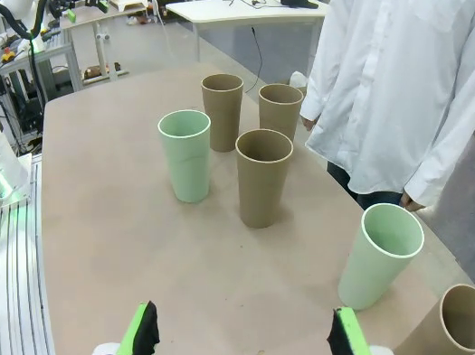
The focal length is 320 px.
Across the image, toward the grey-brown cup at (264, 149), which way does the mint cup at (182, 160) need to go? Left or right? right
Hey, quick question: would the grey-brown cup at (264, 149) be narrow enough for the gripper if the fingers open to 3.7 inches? Yes
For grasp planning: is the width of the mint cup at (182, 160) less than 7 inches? Yes
